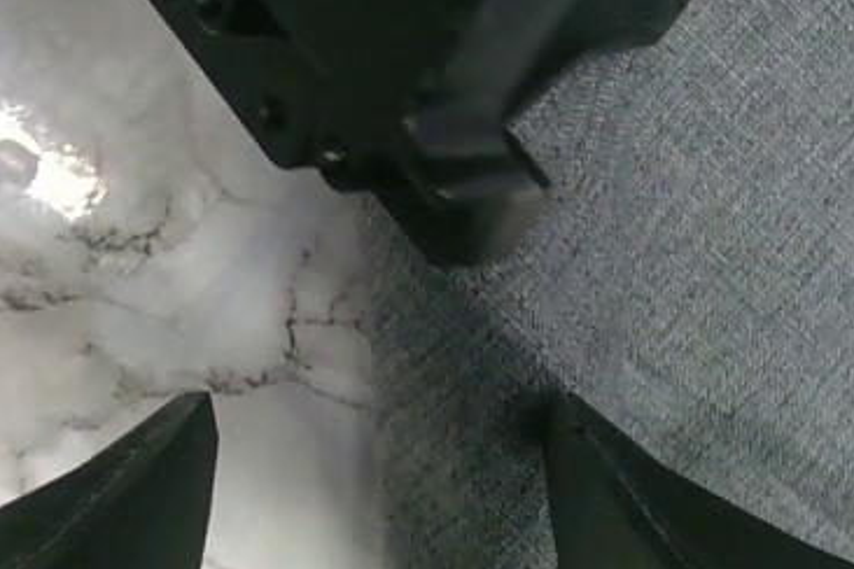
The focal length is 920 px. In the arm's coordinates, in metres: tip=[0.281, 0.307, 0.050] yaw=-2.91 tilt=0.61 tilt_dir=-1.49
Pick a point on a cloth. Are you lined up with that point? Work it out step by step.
Cloth: pixel (841, 255)
Where the gripper would land if lowered straight down: (371, 384)
Error right in the picture ≈ 0.097 m
Error up in the picture ≈ 0.016 m
Picture right, in the arm's axes = (cos(yaw), sin(yaw)) = (cos(-2.91), sin(-2.91)) = (-0.973, -0.230)
Picture up, in the arm's axes = (-sin(yaw), cos(yaw)) = (0.230, -0.973)
Move = error right × picture right + error up × picture up = 0.097 × (-0.973, -0.230) + 0.016 × (0.230, -0.973) = (-0.091, -0.038) m
Goal = tip + move = (0.281, 0.307) + (-0.091, -0.038) = (0.190, 0.269) m
Length of the move = √((-0.091)² + (-0.038)²) = 0.099 m
Lined up (within 0.02 m)? 0.099 ≥ 0.02, so no
